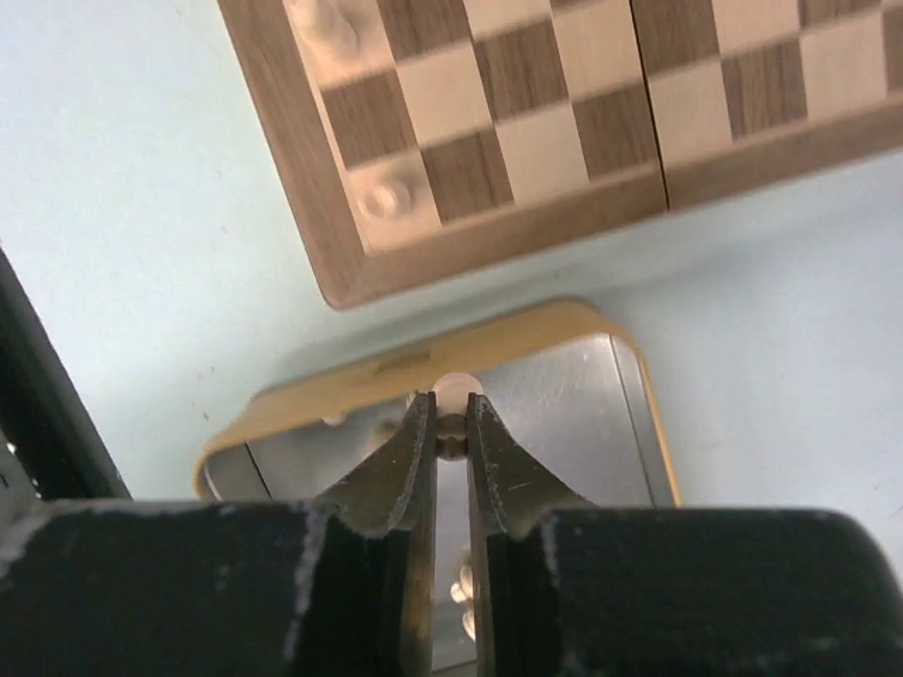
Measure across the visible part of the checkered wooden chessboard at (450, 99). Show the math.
True span ≈ 11.9 cm
Endpoints: (328, 133), (636, 48)
Span in pixels = √((636 - 328)² + (133 - 48)²) = 320 px
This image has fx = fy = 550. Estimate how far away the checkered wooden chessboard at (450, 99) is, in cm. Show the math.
Depth = focal length × true span / span in pixels = 550 × 11.9 / 320 = 20.5 cm
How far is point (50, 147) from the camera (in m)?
0.235
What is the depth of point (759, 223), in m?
0.243
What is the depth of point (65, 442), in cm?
28.1
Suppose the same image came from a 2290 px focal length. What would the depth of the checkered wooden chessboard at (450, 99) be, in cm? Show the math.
Depth = focal length × true span / span in pixels = 2290 × 11.9 / 320 = 85.2 cm
